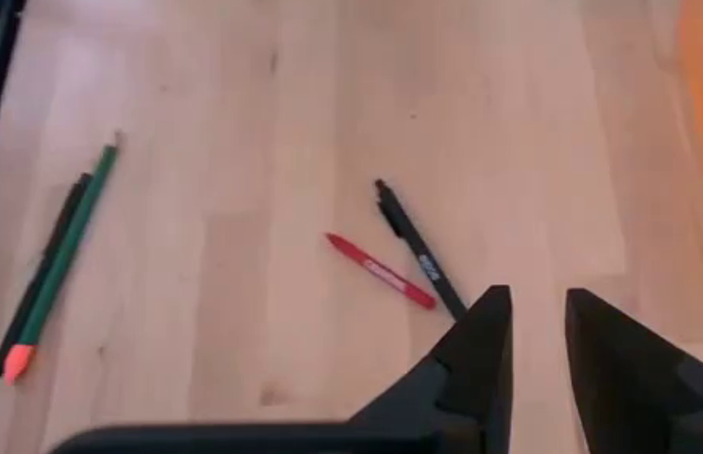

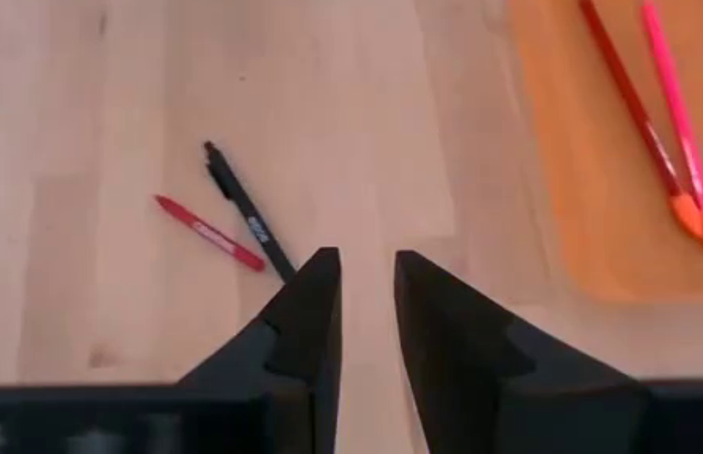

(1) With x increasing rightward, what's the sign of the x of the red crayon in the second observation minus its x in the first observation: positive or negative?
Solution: negative
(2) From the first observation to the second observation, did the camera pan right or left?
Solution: right
